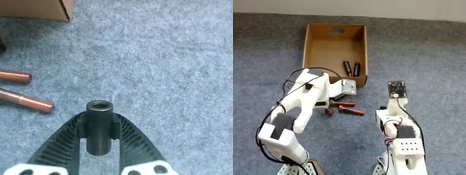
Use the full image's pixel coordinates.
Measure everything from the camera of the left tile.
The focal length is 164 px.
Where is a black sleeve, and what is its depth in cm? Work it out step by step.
Location: (99, 140)
Opposite edges: (97, 155), (100, 100)
Apparent span = √((100 - 97)² + (155 - 100)²) = 55 px
Physical span ≈ 4.0 cm
Distance = focal length × physical span / apparent span = 164 × 4.0 / 55 = 11.9 cm
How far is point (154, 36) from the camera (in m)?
0.176
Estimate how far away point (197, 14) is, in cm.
17.7
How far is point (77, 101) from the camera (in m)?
0.165
